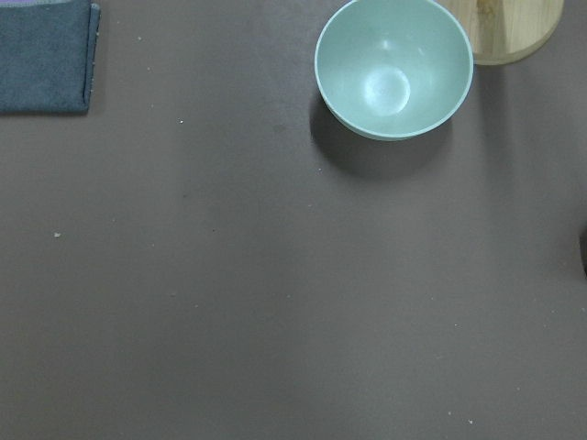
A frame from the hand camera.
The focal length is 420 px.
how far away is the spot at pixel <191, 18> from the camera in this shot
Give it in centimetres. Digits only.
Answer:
43.5
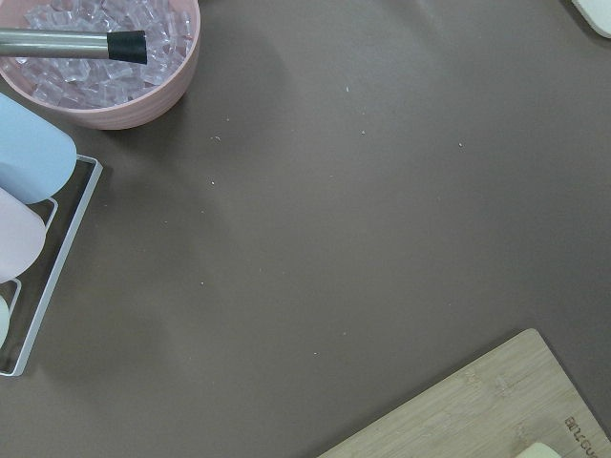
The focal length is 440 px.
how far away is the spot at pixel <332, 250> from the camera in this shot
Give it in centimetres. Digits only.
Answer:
47.1
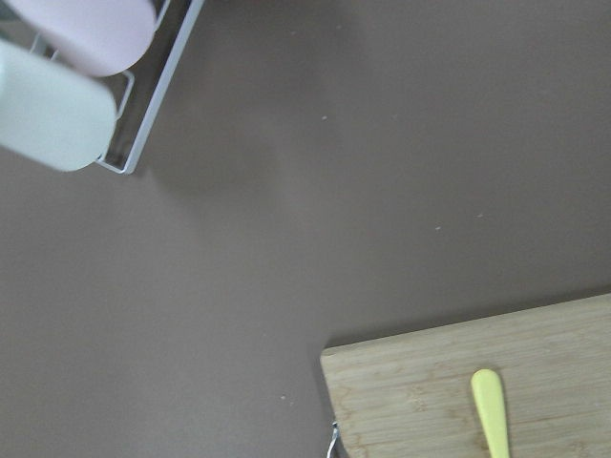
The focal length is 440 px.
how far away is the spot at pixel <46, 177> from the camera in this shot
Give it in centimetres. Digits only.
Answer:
42.9
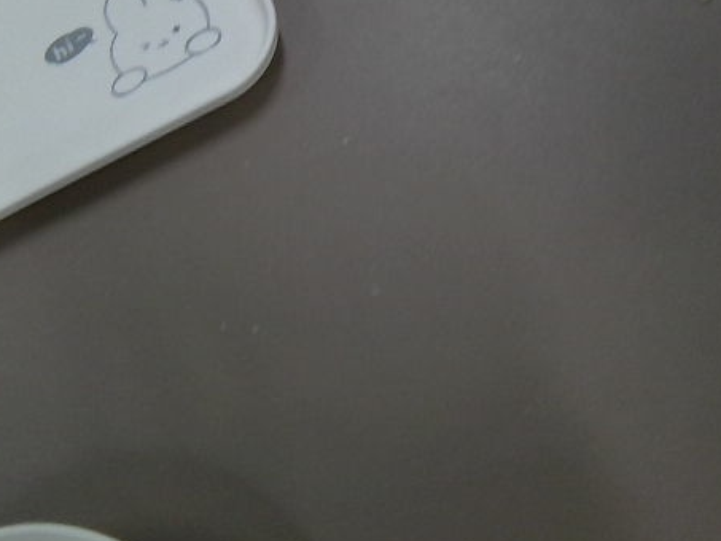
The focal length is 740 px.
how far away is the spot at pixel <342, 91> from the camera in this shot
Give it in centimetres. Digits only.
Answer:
32.6
